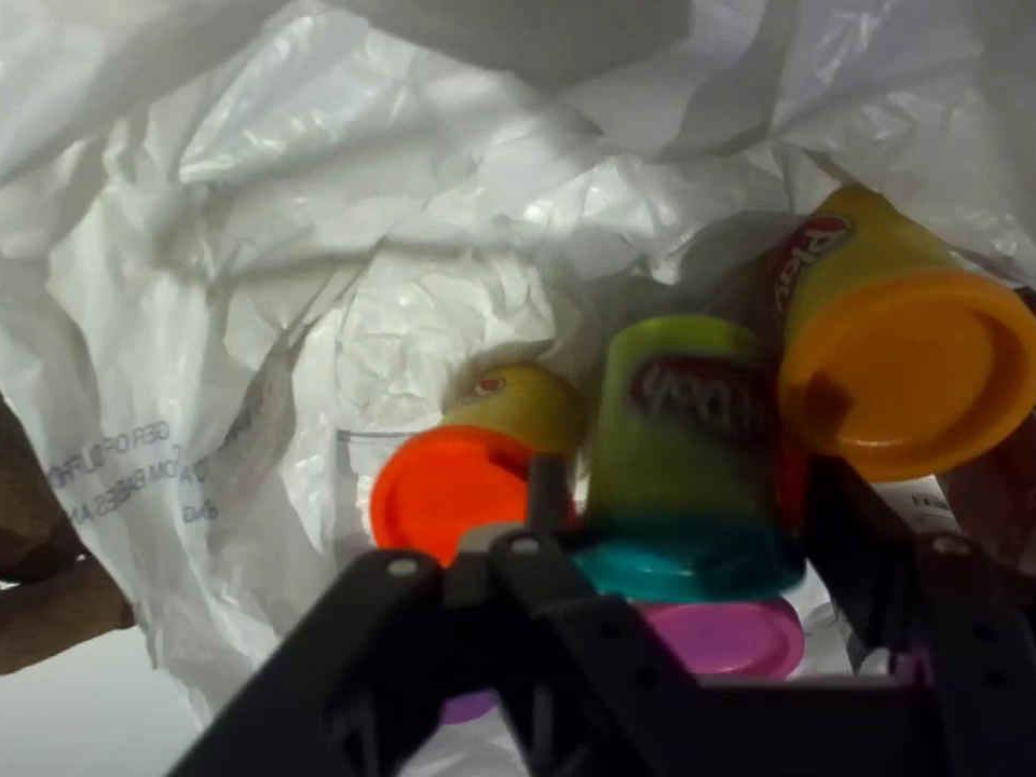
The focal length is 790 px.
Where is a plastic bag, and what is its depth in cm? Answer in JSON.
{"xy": [437, 179], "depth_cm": 17.1}
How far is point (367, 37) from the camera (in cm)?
14.4
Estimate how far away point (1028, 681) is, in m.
0.087
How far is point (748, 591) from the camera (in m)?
0.152
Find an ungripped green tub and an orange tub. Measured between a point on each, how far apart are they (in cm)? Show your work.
Ungripped green tub: at (683, 444), depth ≈ 16.2 cm
Orange tub: at (914, 373), depth ≈ 16.2 cm
Gap across the image ≈ 4.9 cm
Depth gap = 16.2 − 16.2 = 0.0 cm
Straight-line distance = √(gap across the image² + depth gap²) = √(4.9² + 0.0²) = 4.9 cm
